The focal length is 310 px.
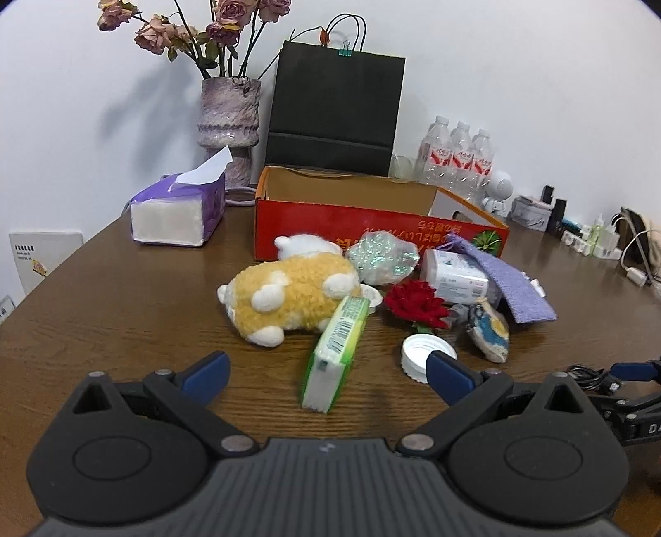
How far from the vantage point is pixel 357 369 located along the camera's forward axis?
0.213m

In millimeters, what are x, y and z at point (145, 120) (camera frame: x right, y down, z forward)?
(-456, -390, 595)

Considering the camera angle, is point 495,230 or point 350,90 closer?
point 495,230

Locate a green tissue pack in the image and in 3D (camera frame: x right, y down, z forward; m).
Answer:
(337,347), at (0.005, 0.036, 0.159)

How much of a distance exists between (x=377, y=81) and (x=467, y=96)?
0.289 m

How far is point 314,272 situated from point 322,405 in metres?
0.093

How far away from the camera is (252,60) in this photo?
56.1 cm

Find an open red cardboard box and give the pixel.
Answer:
[372,225]

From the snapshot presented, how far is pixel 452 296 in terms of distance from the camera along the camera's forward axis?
0.290 metres

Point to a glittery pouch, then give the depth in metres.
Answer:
(381, 257), 0.297 metres

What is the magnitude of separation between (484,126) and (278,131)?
537 mm

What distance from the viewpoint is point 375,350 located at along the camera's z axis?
0.765 ft

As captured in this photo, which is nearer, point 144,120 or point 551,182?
point 144,120

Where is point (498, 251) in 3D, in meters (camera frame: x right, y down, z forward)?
(0.231, -0.036, 0.375)

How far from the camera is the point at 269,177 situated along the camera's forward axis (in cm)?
49.8

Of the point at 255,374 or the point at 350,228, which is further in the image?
the point at 350,228

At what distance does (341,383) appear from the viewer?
0.554ft

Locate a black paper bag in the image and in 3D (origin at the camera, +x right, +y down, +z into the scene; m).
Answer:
(334,111), at (0.012, -0.328, 0.547)

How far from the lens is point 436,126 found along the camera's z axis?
644mm

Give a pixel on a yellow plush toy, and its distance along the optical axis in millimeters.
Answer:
(288, 293), 211 millimeters

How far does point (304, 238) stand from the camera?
28.0cm

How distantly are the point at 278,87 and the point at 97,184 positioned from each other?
1.874ft

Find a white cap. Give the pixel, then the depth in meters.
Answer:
(417, 351), 0.213 meters
